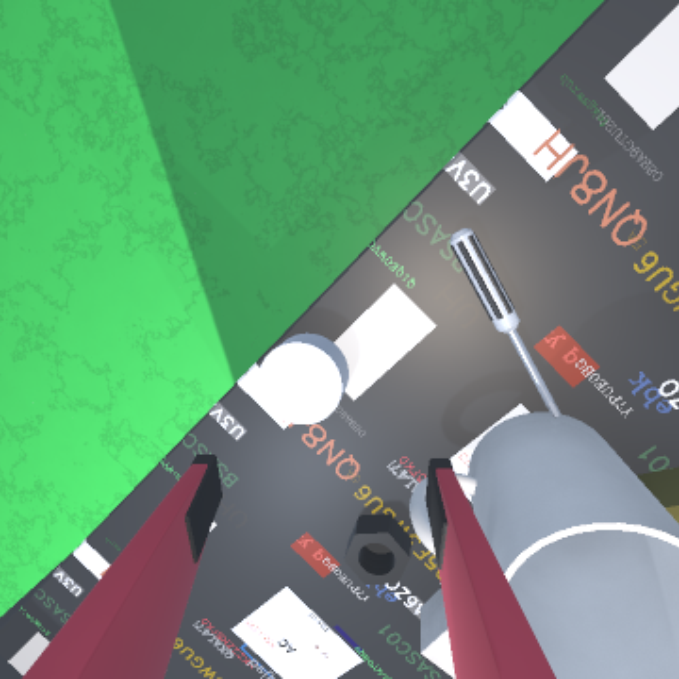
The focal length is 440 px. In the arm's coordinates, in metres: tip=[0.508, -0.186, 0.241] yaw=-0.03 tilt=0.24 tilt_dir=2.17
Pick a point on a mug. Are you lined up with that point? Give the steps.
Mug: pixel (595, 576)
Going straight down, the gripper lands at: (373, 354)
Offset right in the image ≈ 0.128 m
Offset up in the image ≈ -0.110 m
Image right, in the arm's axes = (cos(yaw), sin(yaw)) = (cos(-0.03), sin(-0.03)) = (1.000, -0.030)
Image up, in the arm's axes = (-sin(yaw), cos(yaw)) = (0.030, 1.000)
Move = offset right × image right + offset up × image up = 0.128 × (1.000, -0.030) + (-0.110) × (0.030, 1.000) = (0.125, -0.114) m
New position = tip + move = (0.508, -0.186) + (0.125, -0.114) = (0.633, -0.300) m
Length of the move = √(0.125² + (-0.114)²) = 0.169 m
Lined up (within 0.02 m)? 0.169 ≥ 0.02, so no
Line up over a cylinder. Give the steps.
Cylinder: pixel (304, 378)
Going straight down, the gripper lands at: (373, 354)
Offset right in the image ≈ -0.039 m
Offset up in the image ≈ -0.010 m
Image right, in the arm's axes = (cos(yaw), sin(yaw)) = (cos(-0.03), sin(-0.03)) = (1.000, -0.030)
Image up, in the arm's axes = (-sin(yaw), cos(yaw)) = (0.030, 1.000)
Move = offset right × image right + offset up × image up = -0.039 × (1.000, -0.030) + (-0.010) × (0.030, 1.000) = (-0.039, -0.009) m
New position = tip + move = (0.508, -0.186) + (-0.039, -0.009) = (0.469, -0.195) m
Length of the move = √((-0.039)² + (-0.009)²) = 0.040 m
Lined up before the move (within 0.02 m)? 0.040 ≥ 0.02, so no
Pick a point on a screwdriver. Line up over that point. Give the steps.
Screwdriver: pixel (495, 302)
Going straight down, the gripper lands at: (373, 354)
Offset right in the image ≈ 0.068 m
Offset up in the image ≈ 0.037 m
Image right, in the arm's axes = (cos(yaw), sin(yaw)) = (cos(-0.03), sin(-0.03)) = (1.000, -0.030)
Image up, in the arm's axes = (-sin(yaw), cos(yaw)) = (0.030, 1.000)
Move = offset right × image right + offset up × image up = 0.068 × (1.000, -0.030) + 0.037 × (0.030, 1.000) = (0.069, 0.035) m
New position = tip + move = (0.508, -0.186) + (0.069, 0.035) = (0.577, -0.151) m
Length of the move = √(0.069² + 0.035²) = 0.077 m
Lined up before the move (within 0.02 m)? 0.077 ≥ 0.02, so no
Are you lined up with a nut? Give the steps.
Nut: pixel (376, 561)
Going straight down, the gripper lands at: (373, 354)
Offset right in the image ≈ 0.005 m
Offset up in the image ≈ -0.146 m
Image right, in the arm's axes = (cos(yaw), sin(yaw)) = (cos(-0.03), sin(-0.03)) = (1.000, -0.030)
Image up, in the arm's axes = (-sin(yaw), cos(yaw)) = (0.030, 1.000)
Move = offset right × image right + offset up × image up = 0.005 × (1.000, -0.030) + (-0.146) × (0.030, 1.000) = (0.001, -0.146) m
New position = tip + move = (0.508, -0.186) + (0.001, -0.146) = (0.509, -0.332) m
Length of the move = √(0.001² + (-0.146)²) = 0.146 m
Lined up (within 0.02 m)? 0.146 ≥ 0.02, so no
